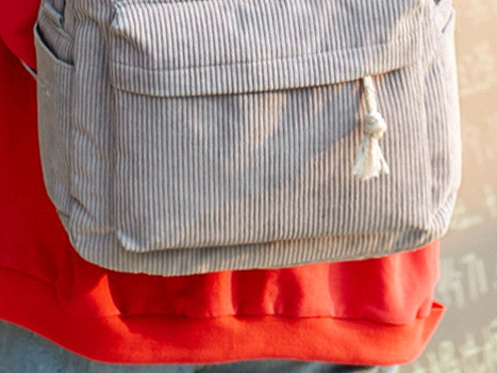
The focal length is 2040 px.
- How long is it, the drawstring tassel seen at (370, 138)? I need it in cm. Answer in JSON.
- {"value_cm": 8}
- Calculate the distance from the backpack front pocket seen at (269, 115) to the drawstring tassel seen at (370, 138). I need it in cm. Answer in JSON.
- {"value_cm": 9}
